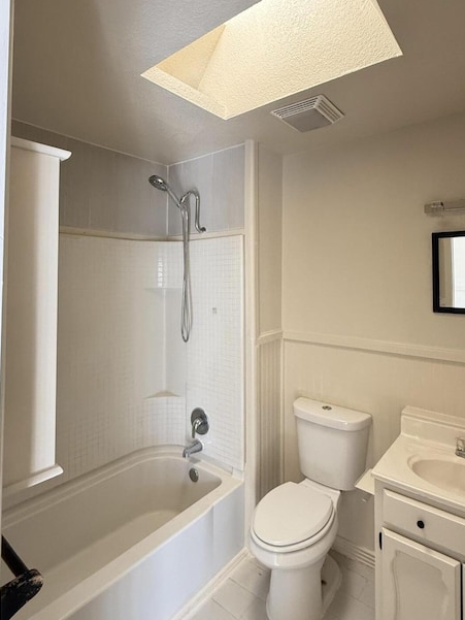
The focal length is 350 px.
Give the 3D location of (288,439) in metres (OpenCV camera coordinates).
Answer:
(0.35, 0.77, 2.25)

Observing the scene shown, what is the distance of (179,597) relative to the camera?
5.80 ft

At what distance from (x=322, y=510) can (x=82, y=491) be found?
4.26 feet

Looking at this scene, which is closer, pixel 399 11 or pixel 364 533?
pixel 399 11

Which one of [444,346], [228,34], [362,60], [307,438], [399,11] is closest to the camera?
[399,11]

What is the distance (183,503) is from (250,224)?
1.78 meters

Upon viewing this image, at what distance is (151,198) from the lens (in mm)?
2284

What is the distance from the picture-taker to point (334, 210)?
192cm

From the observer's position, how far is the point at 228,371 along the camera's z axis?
7.01 feet

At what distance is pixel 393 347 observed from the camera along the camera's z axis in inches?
70.3

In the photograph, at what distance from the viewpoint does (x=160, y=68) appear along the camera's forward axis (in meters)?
1.28

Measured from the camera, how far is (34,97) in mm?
1435

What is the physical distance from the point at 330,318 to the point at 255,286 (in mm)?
469

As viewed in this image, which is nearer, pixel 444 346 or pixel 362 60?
pixel 362 60

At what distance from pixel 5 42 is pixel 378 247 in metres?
1.71

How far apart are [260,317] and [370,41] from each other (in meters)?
1.38

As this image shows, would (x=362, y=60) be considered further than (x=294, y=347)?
No

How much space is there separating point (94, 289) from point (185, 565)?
4.78ft

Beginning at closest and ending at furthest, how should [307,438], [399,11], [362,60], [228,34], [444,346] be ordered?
[399,11] → [362,60] → [228,34] → [444,346] → [307,438]

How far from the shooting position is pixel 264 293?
2059mm

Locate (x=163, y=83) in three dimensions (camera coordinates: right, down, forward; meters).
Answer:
(-0.28, -0.92, 1.31)

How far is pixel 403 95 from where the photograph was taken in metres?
1.35

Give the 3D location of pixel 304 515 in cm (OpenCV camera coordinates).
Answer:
(33, 91, 170)
